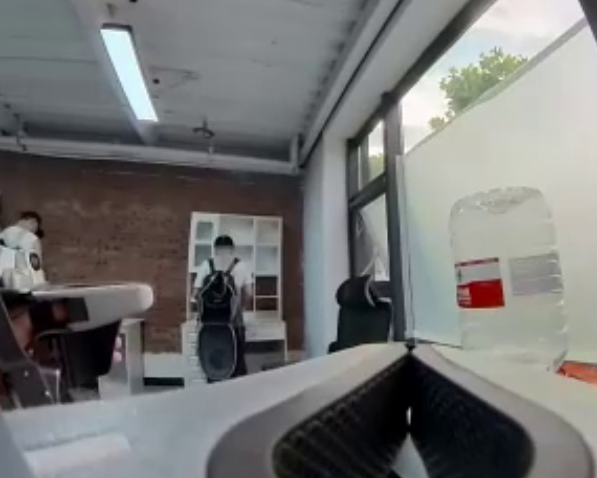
[INFO] depth at the bottle at <510, 271>: 51 cm
[INFO] nearest to cam (the spot at pixel <417, 286>|the spot at pixel <239, 191>): the spot at pixel <417, 286>
[INFO] distance camera to the spot at pixel <172, 365>: 370 cm
[INFO] range to the spot at pixel <388, 84>: 212 cm
[INFO] the spot at pixel <394, 235> camera distance: 211 cm
